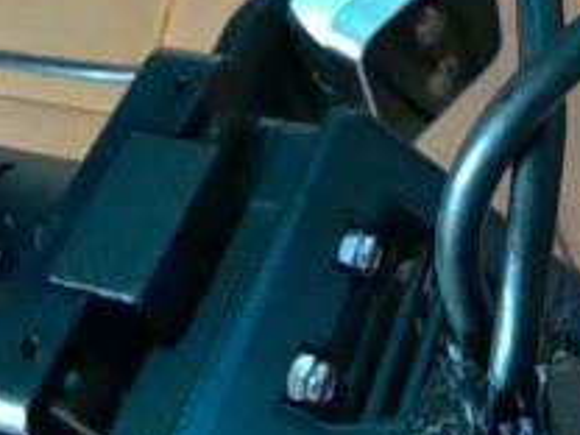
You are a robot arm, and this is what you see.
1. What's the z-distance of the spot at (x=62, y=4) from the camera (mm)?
872
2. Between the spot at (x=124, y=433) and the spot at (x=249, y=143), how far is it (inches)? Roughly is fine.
2
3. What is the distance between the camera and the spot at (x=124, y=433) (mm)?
135
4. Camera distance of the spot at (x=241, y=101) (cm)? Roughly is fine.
16
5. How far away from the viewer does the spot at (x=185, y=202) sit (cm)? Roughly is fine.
14
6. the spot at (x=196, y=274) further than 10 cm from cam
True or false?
true
